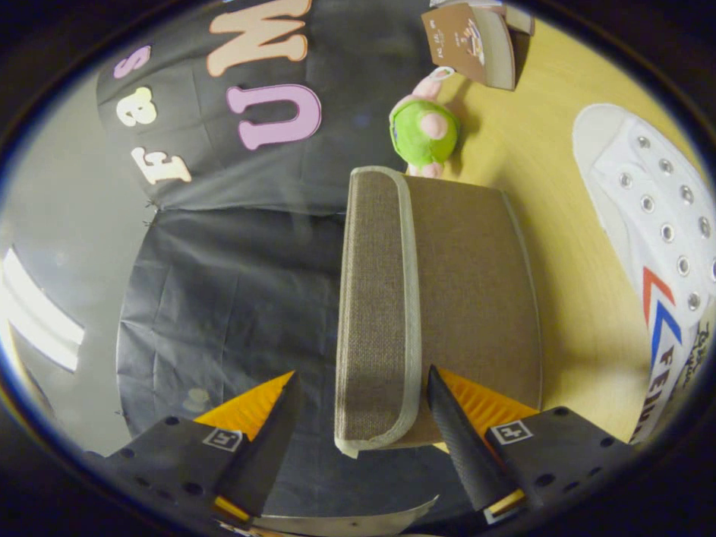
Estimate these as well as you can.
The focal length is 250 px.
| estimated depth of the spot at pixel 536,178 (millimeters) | 191 |
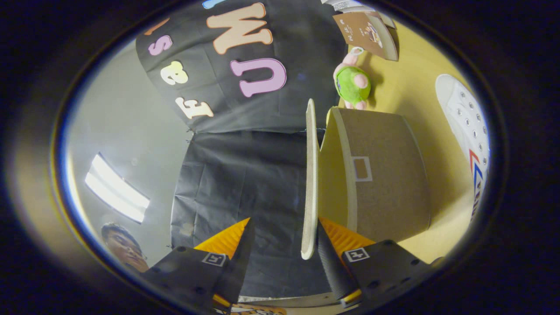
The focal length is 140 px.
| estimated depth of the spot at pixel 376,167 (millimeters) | 169 |
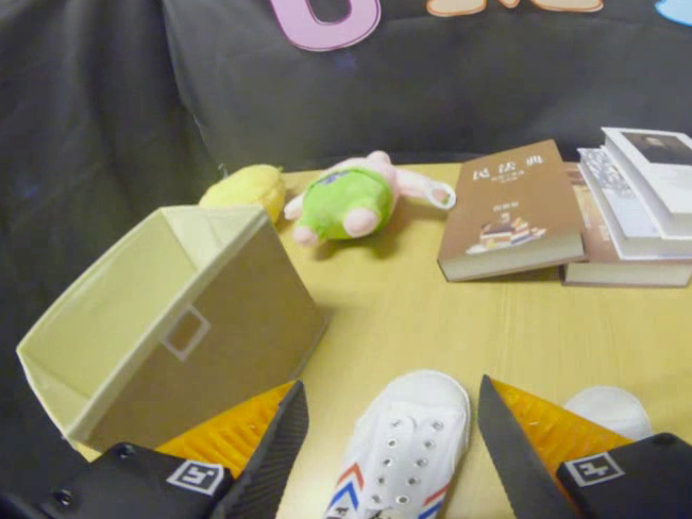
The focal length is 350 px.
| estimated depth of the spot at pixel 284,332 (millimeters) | 339 |
